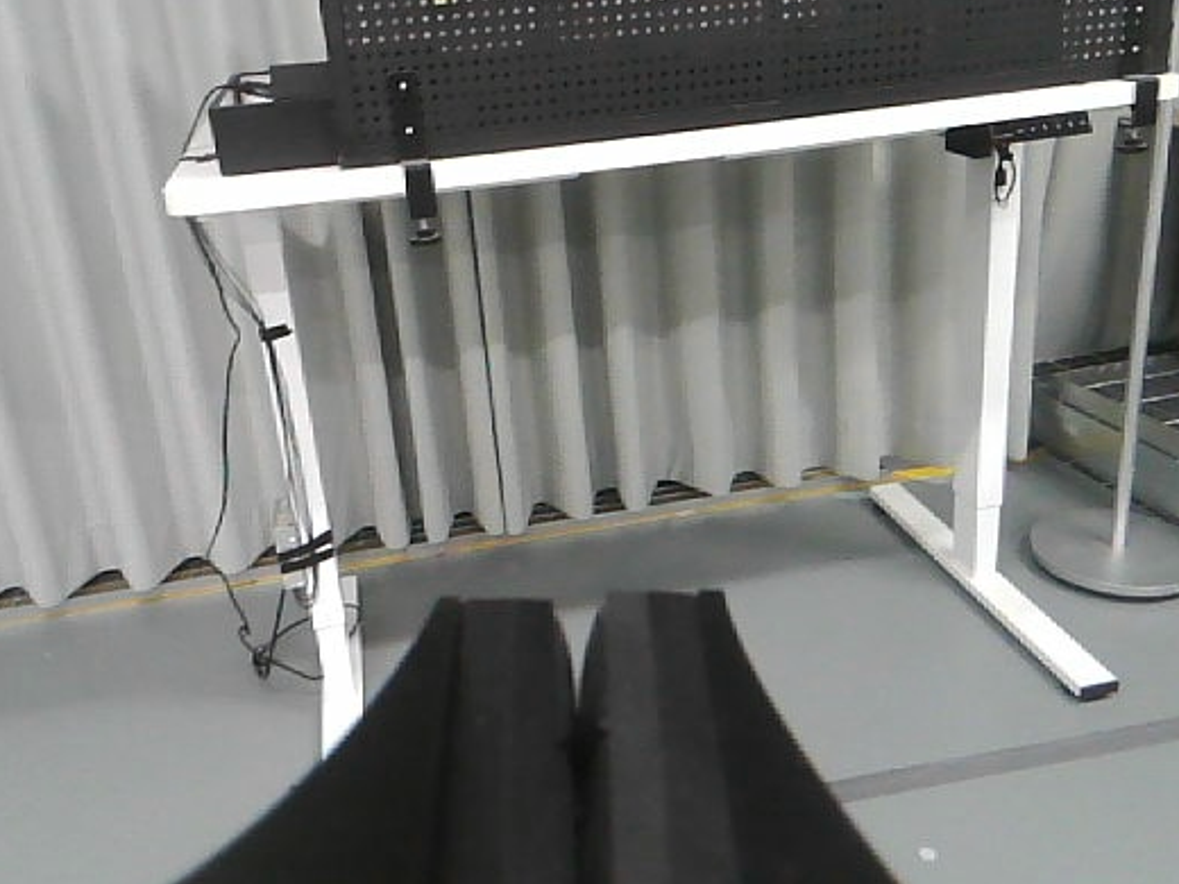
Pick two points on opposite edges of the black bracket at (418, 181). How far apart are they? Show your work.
True size ≈ 17.7 cm
Endpoints: (401, 73), (428, 243)
Apparent size = sqrt((428 - 401)^2 + (243 - 73)^2) = 172 px
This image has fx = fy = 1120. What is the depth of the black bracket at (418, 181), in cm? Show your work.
Depth = focal length * true size / apparent size = 1120 * 17.7 / 172 = 115.3 cm
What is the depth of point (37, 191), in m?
1.749
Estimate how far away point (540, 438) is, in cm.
209.5
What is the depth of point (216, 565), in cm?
203.9
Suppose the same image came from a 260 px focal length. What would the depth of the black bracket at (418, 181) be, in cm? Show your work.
Depth = focal length * true size / apparent size = 260 * 17.7 / 172 = 26.8 cm
